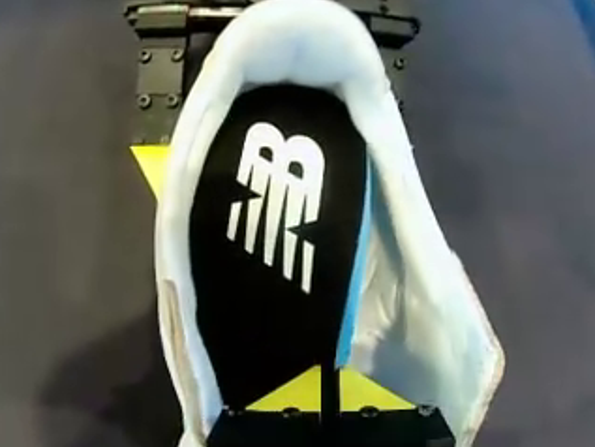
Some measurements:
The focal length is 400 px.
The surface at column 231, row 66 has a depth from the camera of 106 mm.
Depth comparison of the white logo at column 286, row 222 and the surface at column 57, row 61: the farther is the surface at column 57, row 61.
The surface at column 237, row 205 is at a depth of 120 mm.
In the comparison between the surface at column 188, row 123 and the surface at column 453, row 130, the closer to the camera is the surface at column 188, row 123.
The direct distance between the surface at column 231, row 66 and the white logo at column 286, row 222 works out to 49 mm.
